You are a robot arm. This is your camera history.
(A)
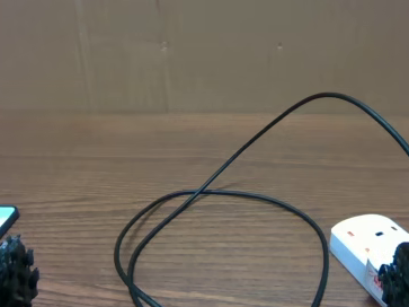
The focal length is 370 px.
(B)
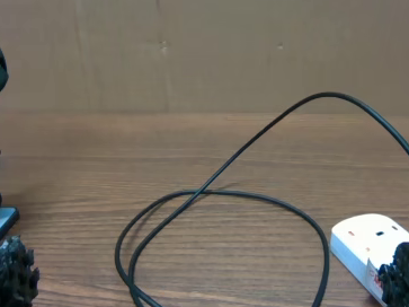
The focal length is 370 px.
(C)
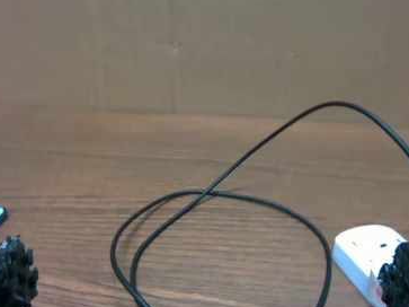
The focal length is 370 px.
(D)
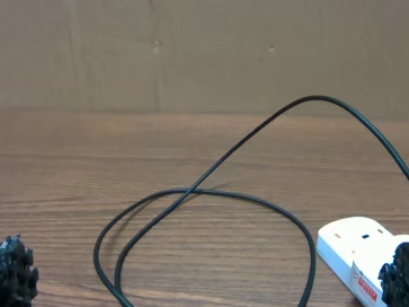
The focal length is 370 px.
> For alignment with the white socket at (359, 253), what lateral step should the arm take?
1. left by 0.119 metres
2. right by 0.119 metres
2.
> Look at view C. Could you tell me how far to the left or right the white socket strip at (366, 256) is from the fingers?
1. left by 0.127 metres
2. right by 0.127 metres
2.
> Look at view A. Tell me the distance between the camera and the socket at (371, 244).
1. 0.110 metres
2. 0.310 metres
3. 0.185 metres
2.
